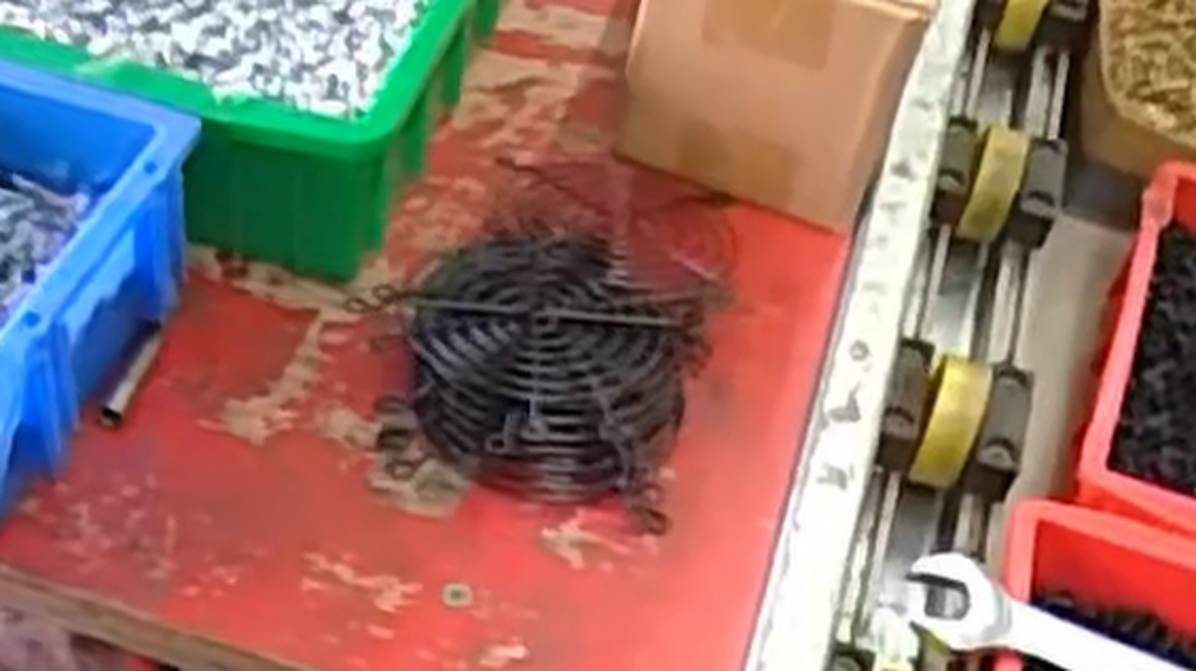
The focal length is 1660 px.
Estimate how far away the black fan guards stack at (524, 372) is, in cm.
54.7
